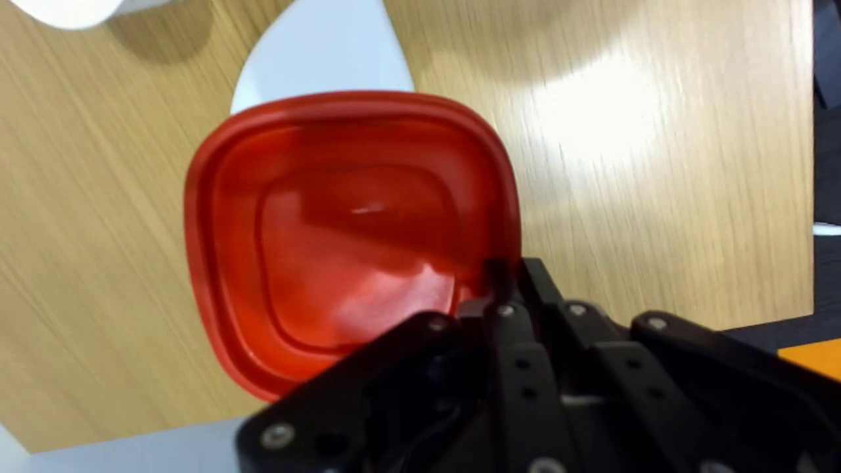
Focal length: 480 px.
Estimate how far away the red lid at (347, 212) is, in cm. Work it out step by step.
Real size: about 12.5 cm
Opposite edges: (193, 287), (499, 139)
Size in the image = sqrt((499 - 193)^2 + (287 - 139)^2) = 340 px
Distance from the camera = focal length * real size / size in the image = 480 * 12.5 / 340 = 17.6 cm
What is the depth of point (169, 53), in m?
0.387
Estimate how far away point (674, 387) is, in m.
0.091
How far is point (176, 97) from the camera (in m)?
0.403
